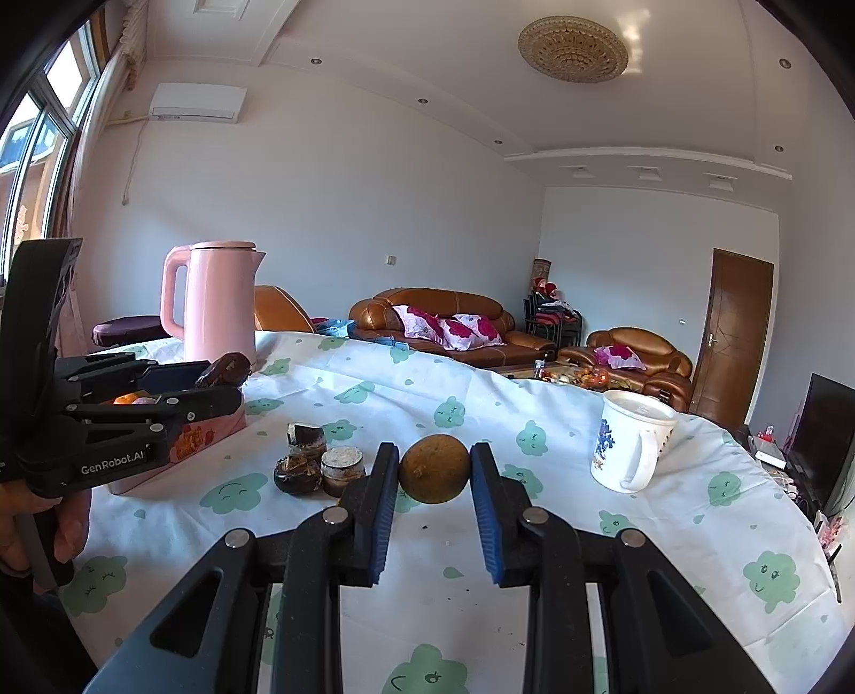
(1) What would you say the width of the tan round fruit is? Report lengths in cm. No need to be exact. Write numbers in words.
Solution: three centimetres
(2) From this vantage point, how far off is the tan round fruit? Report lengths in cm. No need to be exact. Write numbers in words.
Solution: eleven centimetres
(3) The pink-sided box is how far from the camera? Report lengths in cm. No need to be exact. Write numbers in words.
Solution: twenty-eight centimetres
